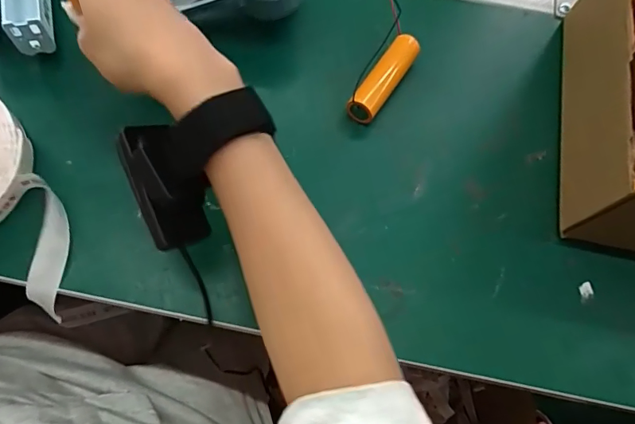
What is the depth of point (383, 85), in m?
0.334
